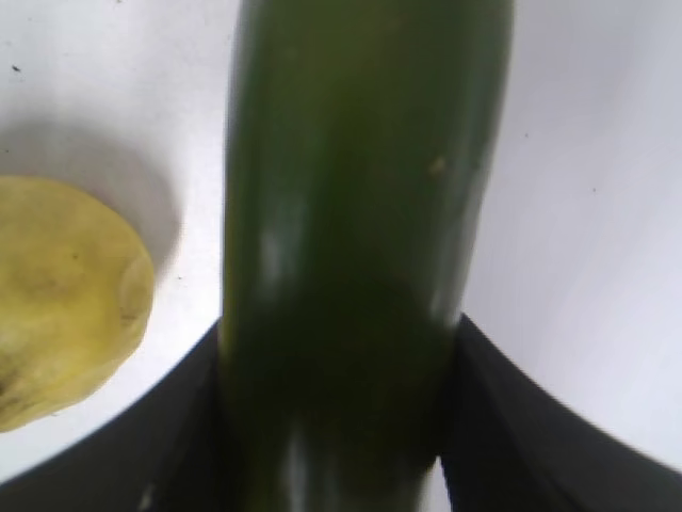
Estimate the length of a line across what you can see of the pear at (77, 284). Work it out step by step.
Real size ≈ 6.2 cm
Edges: (77, 188), (77, 402)
Size in pixels = 402 - 188 = 214 px
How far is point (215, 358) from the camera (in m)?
0.09
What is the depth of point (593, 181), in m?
0.18
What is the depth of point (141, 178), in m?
0.17
